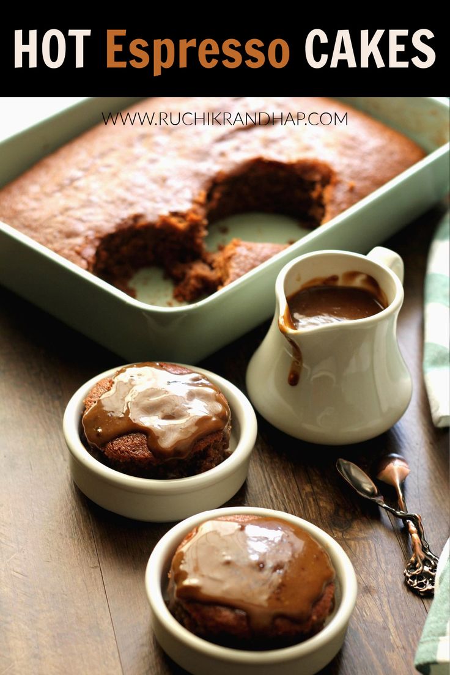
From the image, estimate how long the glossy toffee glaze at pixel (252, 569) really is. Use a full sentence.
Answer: The actual length of the glossy toffee glaze at pixel (252, 569) is close to 71 mm.
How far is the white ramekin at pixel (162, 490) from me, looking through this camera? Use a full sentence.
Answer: The z-distance from the camera to the white ramekin at pixel (162, 490) is 598 mm.
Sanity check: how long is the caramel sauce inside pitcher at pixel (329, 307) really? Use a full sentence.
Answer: The longest side of the caramel sauce inside pitcher at pixel (329, 307) is approximately 56 mm.
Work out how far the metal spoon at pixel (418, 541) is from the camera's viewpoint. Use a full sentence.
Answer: From the lens, the metal spoon at pixel (418, 541) is about 614 mm away.
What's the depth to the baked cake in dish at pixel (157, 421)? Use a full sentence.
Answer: In this image, the depth of the baked cake in dish at pixel (157, 421) is roughly 606 mm.
